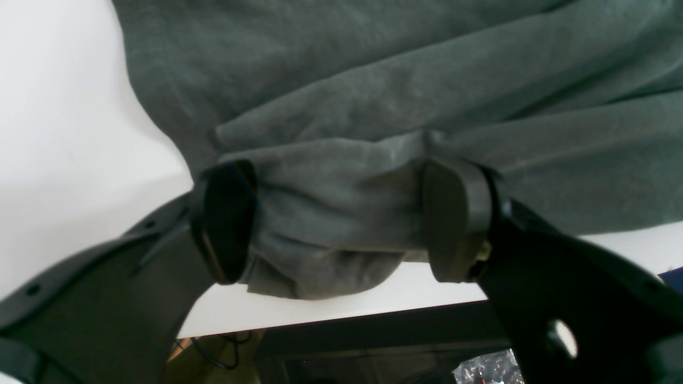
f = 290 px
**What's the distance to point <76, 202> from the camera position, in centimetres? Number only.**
15

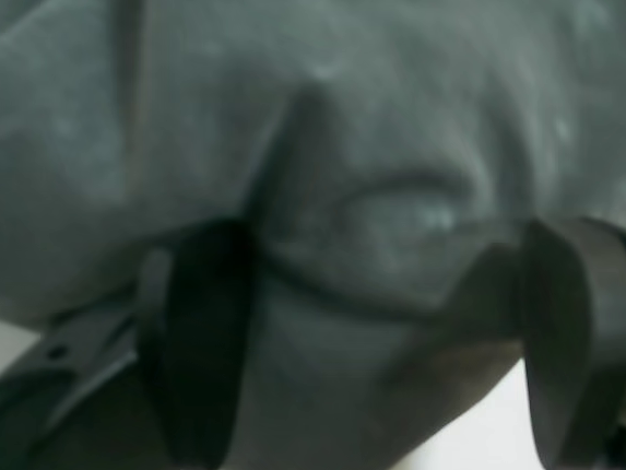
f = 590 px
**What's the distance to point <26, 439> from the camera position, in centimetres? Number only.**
7

